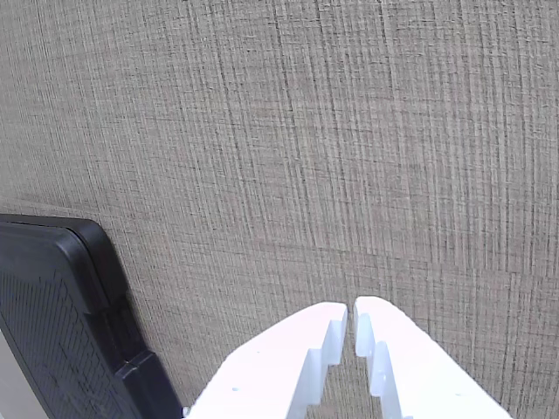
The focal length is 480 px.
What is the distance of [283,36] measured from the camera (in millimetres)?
96

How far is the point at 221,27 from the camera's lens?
0.101 metres

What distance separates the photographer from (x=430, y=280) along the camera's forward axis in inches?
4.17
